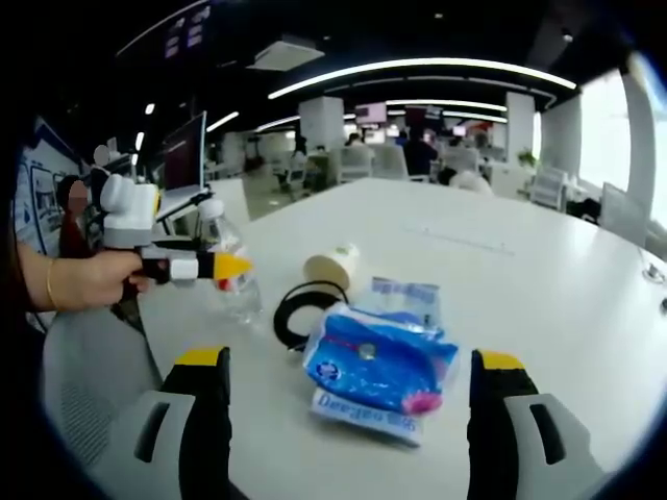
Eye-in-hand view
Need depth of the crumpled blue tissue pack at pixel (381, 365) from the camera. It's about 185mm away.
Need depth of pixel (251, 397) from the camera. It's about 186mm away.
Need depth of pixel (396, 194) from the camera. It's about 836mm away.
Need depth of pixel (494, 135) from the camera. It's about 3869mm away.
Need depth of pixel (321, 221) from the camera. It's about 616mm away.
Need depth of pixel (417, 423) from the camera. It's about 143mm away.
